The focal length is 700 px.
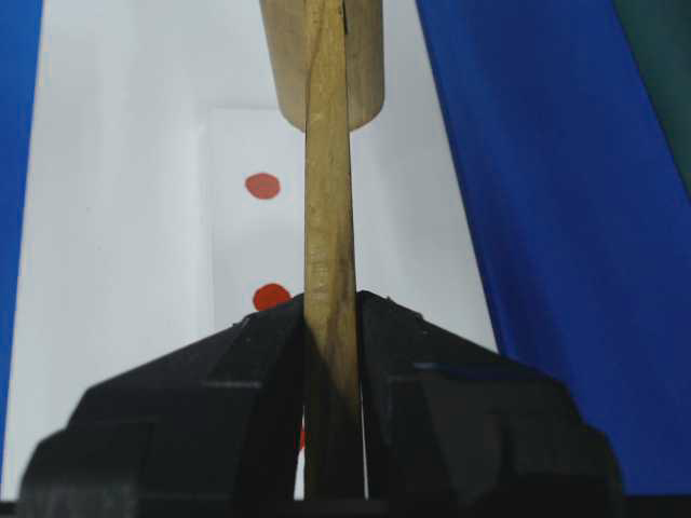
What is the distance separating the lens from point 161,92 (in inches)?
15.52

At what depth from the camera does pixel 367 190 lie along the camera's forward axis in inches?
15.26

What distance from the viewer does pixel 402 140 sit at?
0.409 m

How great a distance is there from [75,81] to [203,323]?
6.38 inches

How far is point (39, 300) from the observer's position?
32.5 cm

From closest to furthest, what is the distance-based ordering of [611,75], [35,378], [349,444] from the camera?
[349,444] → [35,378] → [611,75]

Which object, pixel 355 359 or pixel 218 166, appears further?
pixel 218 166

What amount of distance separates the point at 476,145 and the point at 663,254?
0.125 m

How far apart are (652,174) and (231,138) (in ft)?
0.854

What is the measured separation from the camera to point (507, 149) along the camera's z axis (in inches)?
16.66

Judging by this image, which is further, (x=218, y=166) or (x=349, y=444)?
(x=218, y=166)

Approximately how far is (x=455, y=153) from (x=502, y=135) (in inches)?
1.41

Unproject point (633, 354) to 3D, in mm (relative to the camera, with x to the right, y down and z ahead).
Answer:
(154, 45, 370)

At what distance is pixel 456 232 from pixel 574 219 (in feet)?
0.250

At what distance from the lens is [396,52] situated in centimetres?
44.3

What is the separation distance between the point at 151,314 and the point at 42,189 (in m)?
0.088

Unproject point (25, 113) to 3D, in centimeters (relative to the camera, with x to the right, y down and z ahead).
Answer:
(-16.7, -8.2, 37.1)

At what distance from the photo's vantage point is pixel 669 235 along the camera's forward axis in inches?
16.32

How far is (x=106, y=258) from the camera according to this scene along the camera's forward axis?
0.339 m

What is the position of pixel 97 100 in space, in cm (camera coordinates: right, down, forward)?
(-13.3, -9.2, 38.3)

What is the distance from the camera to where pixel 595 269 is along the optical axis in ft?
1.287

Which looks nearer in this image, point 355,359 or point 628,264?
point 355,359

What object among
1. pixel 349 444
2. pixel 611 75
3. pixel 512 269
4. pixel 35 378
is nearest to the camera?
pixel 349 444
